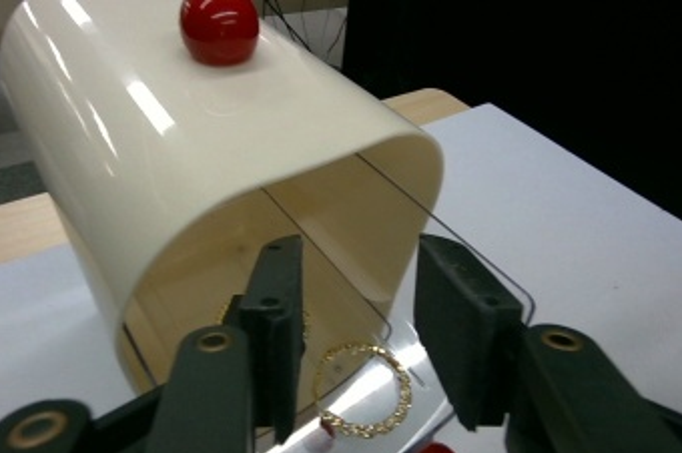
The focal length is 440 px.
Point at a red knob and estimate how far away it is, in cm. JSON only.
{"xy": [219, 27], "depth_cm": 13.5}
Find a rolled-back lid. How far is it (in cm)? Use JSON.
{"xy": [203, 151], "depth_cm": 11.4}
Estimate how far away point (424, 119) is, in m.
0.582
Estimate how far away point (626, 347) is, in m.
0.344
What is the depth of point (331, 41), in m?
1.744
